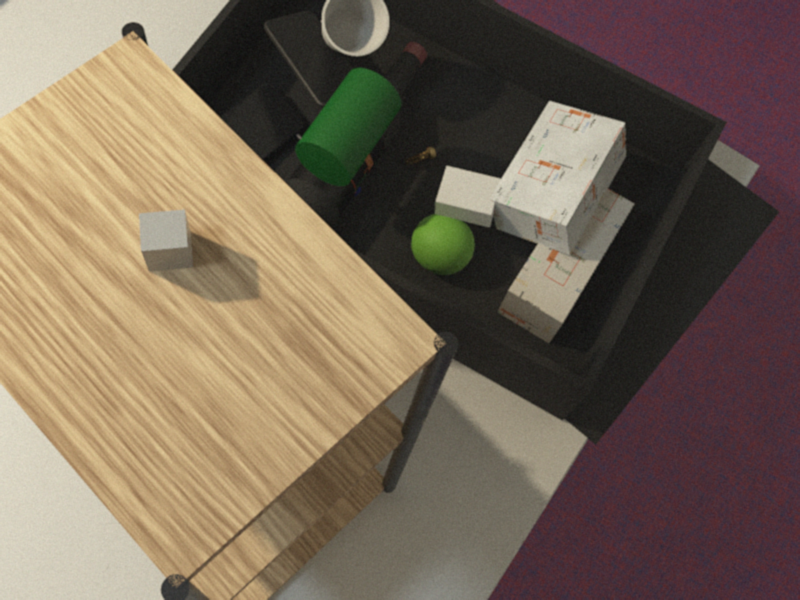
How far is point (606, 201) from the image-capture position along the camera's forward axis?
116.4 centimetres

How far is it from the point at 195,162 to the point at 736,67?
6.546ft

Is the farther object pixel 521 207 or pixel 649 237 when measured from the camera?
pixel 649 237

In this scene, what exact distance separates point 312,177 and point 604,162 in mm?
342

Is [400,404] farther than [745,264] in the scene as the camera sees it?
No

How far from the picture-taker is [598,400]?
45.08 inches

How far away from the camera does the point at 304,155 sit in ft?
3.496

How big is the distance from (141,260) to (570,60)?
740 millimetres

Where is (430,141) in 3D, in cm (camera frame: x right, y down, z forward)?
(4.0, -20.8, 125.5)

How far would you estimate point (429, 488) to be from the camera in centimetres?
109.0

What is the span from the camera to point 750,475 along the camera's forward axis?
1.960m

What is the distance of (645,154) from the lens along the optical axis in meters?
1.278

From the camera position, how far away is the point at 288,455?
59.7cm

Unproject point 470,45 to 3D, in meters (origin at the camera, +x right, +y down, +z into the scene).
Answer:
(0.095, -0.341, 1.281)

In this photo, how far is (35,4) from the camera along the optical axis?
1.286m

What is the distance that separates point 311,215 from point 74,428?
0.209m

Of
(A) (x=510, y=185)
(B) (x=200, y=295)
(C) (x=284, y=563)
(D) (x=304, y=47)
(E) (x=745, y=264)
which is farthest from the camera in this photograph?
(E) (x=745, y=264)

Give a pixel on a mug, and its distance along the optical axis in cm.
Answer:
[348,127], 104.2 cm

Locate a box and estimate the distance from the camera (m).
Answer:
(466, 196), 1.114 m
